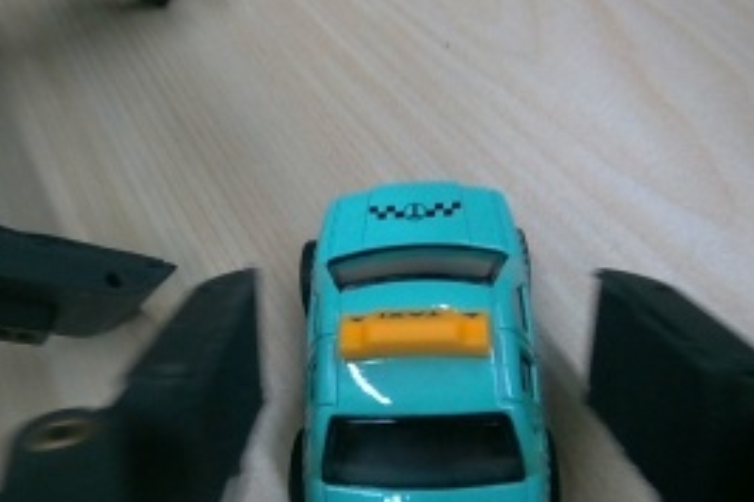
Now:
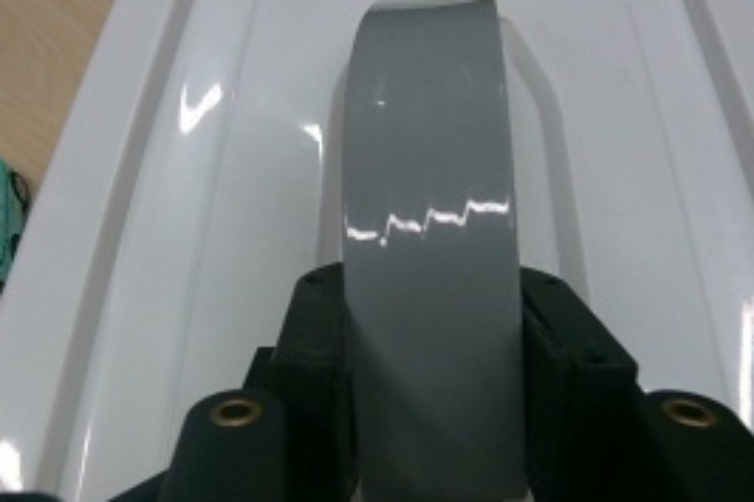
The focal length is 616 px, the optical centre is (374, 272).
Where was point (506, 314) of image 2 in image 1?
out of view
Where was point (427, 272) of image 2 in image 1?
out of view
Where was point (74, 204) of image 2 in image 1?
out of view
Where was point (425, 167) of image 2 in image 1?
out of view
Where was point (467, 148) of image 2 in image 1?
out of view
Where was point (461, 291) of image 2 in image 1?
out of view
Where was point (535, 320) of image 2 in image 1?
on the gripper
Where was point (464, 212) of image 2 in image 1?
out of view
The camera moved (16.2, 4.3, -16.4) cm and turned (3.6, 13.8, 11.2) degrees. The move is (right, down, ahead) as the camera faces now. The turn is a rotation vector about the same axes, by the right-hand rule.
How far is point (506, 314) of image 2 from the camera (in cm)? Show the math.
In image 1: out of view, so can't triangulate
Estimated depth ≈ 9.0 cm
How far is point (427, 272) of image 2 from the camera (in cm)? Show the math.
In image 1: out of view, so can't triangulate
Estimated depth ≈ 9.2 cm
